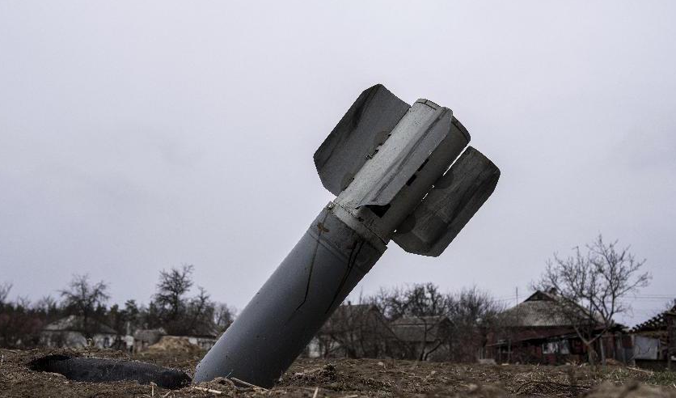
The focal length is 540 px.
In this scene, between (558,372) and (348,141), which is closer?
(348,141)

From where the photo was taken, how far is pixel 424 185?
627cm

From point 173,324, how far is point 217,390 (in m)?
39.9

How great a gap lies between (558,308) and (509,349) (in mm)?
7756

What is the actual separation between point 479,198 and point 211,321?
42.9 m

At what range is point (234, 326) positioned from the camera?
6.07m

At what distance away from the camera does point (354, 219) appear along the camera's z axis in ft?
19.6

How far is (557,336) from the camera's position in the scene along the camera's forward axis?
3722 cm

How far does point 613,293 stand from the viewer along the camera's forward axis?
2590 cm

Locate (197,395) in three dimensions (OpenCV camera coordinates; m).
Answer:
(-1.20, 1.68, 4.57)

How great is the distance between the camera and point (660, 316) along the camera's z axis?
1316 inches

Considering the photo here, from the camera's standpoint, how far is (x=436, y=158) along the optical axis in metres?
6.22

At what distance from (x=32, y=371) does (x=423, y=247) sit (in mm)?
4946

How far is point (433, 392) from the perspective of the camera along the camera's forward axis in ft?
14.9

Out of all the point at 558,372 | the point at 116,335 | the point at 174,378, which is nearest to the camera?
the point at 174,378

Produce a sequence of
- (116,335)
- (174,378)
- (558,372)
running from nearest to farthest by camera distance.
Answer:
(174,378) → (558,372) → (116,335)

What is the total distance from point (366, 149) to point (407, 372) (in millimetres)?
4210

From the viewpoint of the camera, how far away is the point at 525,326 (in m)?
42.9

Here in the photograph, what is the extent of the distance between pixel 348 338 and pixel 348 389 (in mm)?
21121

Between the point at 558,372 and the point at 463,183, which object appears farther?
the point at 558,372

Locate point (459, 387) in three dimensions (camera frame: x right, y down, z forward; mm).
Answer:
(1260, 1958, 5621)

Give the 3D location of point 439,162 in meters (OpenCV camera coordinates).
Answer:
(1.16, -0.42, 6.25)

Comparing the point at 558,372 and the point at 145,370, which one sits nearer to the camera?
the point at 145,370
